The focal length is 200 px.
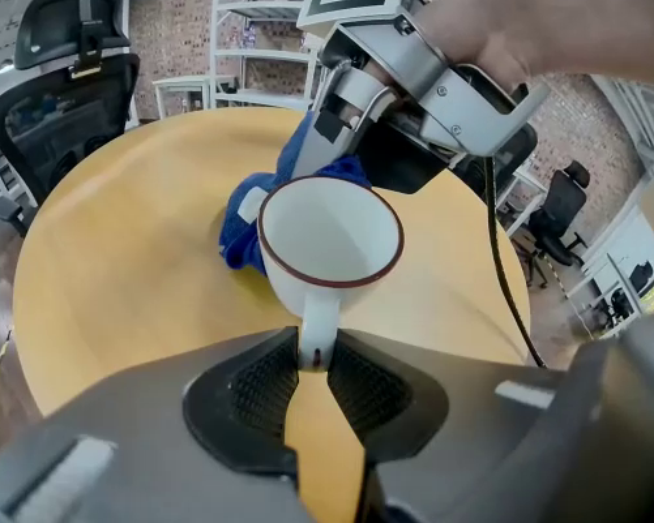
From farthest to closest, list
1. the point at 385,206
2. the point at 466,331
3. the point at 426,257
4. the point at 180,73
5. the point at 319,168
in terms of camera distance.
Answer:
the point at 180,73
the point at 426,257
the point at 466,331
the point at 319,168
the point at 385,206

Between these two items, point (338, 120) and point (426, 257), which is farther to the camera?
point (426, 257)

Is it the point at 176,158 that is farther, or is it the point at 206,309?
the point at 176,158

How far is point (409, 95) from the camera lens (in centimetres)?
10.6

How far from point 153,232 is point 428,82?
279mm

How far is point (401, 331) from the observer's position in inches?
6.84

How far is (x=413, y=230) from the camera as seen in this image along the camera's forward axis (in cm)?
27.7

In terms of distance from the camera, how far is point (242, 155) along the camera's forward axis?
1.022 feet

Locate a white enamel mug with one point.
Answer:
(330, 245)

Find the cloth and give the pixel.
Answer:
[238, 238]

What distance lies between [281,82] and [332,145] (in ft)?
7.786

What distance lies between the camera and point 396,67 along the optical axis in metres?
0.078

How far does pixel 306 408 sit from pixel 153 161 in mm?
431

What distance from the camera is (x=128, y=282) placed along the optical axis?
132 mm

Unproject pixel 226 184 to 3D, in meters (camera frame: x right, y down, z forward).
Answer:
(-0.145, -0.110, 0.249)

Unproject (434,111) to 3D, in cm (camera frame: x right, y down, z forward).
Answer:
(6.7, -8.8, 9.2)

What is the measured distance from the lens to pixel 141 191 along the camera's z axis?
20.2 centimetres

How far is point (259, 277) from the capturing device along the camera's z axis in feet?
0.571

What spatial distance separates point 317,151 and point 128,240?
0.220 metres
